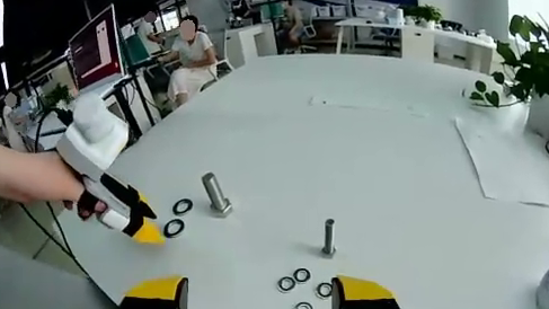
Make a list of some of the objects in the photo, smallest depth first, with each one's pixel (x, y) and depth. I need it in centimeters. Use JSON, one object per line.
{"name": "metal bolt", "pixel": [328, 249], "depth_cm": 25.5}
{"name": "metal bolt", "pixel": [220, 204], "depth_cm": 33.8}
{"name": "computer monitor", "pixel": [95, 51], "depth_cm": 60.0}
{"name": "white storage bin", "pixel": [336, 10], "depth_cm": 373.8}

